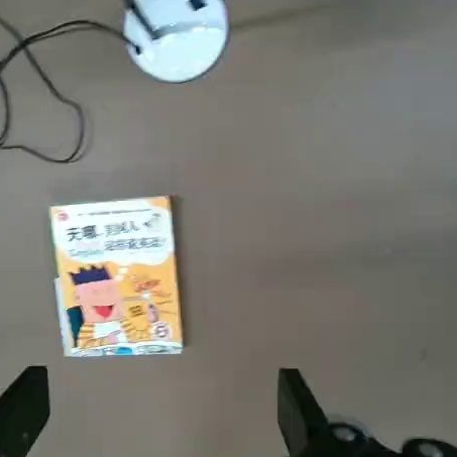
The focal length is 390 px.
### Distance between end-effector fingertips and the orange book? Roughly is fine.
17 in

